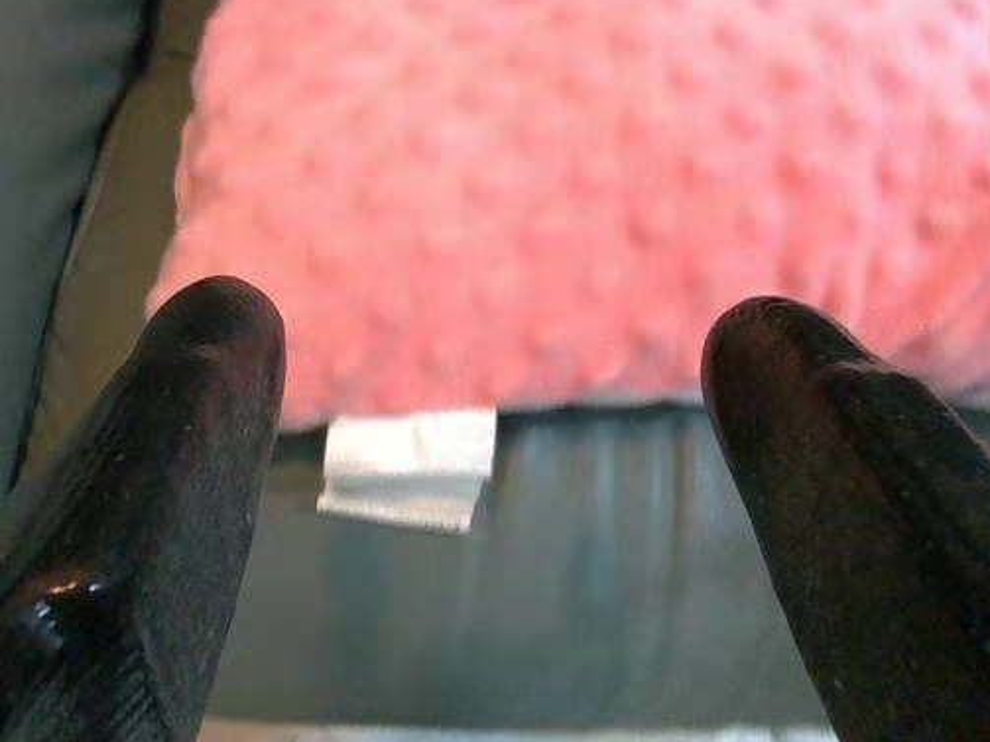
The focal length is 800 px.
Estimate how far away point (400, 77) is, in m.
0.223
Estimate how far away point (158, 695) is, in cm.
6.2
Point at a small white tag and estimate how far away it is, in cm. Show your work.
Position in the image: (408, 467)
Endpoints: (323, 456), (490, 473)
Apparent size = √((490 − 323)² + (473 − 456)²) = 168 px
Actual size ≈ 4.5 cm
Distance = focal length × actual size ÷ apparent size = 800 × 4.5 ÷ 168 = 21.4 cm
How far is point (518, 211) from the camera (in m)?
0.209
